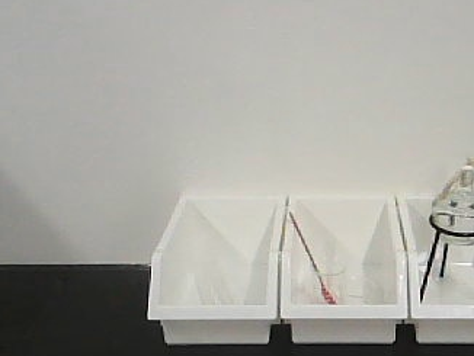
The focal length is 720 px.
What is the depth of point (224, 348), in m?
0.897
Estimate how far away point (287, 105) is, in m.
0.991
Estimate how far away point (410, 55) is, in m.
0.963
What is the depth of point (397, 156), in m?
1.020
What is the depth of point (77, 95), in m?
0.989
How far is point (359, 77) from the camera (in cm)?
97.7
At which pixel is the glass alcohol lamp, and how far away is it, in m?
(461, 225), 0.948 m
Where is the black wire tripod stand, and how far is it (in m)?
(438, 233), 1.041 m
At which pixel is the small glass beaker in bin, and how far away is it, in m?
(329, 286), 0.992 m
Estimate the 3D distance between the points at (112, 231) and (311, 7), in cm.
44.2
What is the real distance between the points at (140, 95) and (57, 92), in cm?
11.8
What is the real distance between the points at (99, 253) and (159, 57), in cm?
32.0
